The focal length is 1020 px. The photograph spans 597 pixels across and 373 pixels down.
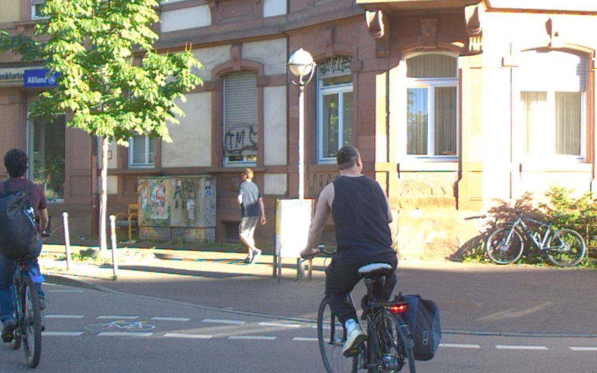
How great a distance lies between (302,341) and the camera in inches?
427

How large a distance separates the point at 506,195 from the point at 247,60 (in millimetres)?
6966

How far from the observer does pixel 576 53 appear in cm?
1917

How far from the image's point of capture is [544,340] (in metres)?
11.7

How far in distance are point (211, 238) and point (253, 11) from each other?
493 centimetres

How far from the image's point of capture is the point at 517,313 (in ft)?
44.3

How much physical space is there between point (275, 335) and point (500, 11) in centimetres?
944

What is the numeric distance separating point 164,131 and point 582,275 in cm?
850

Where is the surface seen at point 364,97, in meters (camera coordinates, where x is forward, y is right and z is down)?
(19.74, 1.27, -1.64)

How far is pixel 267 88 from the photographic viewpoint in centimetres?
2237

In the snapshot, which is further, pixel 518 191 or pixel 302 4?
pixel 302 4

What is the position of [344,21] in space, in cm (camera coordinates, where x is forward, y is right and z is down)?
(2002, 90, -309)

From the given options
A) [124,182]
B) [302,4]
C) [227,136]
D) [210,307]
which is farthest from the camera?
[124,182]

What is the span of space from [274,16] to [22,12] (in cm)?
843

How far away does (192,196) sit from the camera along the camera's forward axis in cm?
2315

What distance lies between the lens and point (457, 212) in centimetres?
1893

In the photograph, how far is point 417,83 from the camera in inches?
773

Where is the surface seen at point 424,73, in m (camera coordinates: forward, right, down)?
(19.69, 2.43, -2.08)

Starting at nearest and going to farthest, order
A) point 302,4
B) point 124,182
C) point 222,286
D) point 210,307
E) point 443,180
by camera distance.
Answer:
1. point 210,307
2. point 222,286
3. point 443,180
4. point 302,4
5. point 124,182

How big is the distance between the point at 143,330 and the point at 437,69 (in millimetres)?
10058

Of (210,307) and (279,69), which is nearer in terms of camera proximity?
(210,307)

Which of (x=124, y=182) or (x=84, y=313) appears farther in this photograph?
(x=124, y=182)

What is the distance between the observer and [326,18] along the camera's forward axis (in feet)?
67.8
